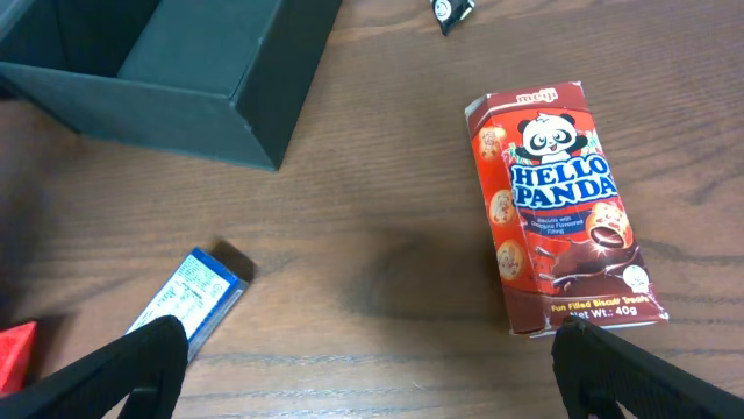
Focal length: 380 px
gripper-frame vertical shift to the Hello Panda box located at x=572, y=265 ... down: 34 mm
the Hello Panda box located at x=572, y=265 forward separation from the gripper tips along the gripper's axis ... 89 mm
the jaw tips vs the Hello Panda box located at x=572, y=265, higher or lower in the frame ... lower
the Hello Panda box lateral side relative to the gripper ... right
